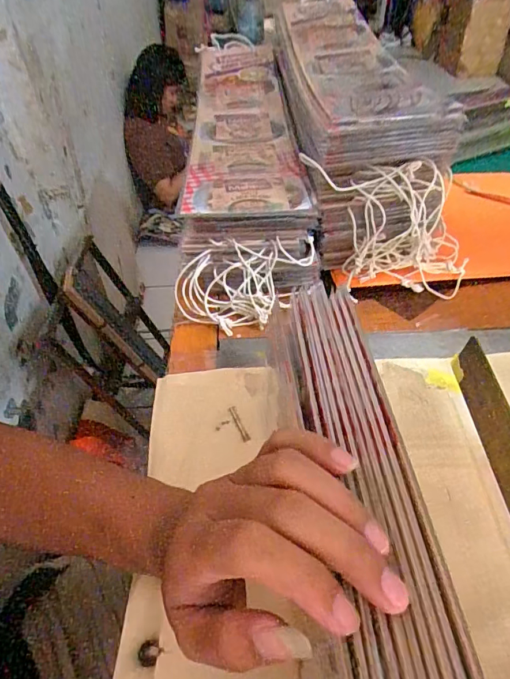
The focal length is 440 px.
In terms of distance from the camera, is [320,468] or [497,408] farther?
[497,408]

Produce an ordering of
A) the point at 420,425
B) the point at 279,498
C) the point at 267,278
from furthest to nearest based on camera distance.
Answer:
the point at 267,278 → the point at 420,425 → the point at 279,498

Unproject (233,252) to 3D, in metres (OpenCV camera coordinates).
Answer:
(-0.023, -0.092, 0.460)

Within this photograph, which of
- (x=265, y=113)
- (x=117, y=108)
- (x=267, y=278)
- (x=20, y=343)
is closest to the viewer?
(x=267, y=278)

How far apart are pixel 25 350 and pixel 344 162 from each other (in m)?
0.921

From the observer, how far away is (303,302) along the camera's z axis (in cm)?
30.8

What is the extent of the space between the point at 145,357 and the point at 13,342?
33.8 cm

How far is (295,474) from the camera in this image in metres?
0.192

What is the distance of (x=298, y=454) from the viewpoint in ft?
0.657

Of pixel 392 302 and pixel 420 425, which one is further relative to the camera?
pixel 392 302

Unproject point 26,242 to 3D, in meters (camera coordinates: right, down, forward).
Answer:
(-0.532, -0.225, 1.020)

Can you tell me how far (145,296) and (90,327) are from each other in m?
0.956

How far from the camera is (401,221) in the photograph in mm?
477

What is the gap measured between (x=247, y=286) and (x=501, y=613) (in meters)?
0.343

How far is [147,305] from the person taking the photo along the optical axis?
209.9 centimetres

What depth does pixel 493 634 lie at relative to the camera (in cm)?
27.4

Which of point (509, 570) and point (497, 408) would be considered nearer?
point (509, 570)

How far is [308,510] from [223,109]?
62.9 cm

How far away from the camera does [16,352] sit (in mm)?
956

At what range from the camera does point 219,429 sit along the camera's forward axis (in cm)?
38.5

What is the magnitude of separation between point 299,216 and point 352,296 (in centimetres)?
11.2

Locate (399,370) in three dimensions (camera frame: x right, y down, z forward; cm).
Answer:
(14.1, 3.0, 42.6)

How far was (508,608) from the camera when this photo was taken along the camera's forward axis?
0.285m
